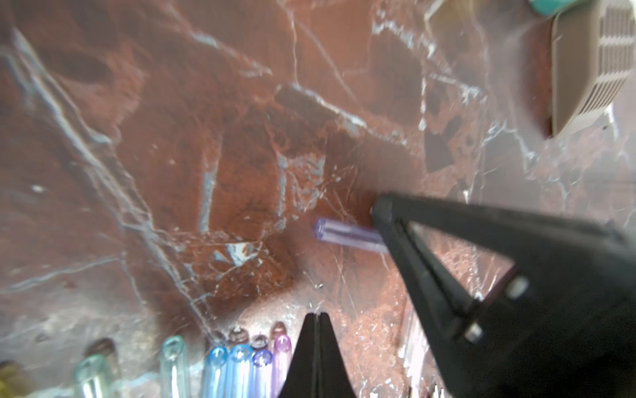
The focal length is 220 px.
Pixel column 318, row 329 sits 82 millimeters from the camera.
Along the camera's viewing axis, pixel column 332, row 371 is 63 millimeters out.
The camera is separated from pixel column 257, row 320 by 103 millimeters.
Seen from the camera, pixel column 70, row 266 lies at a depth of 74 millimeters.
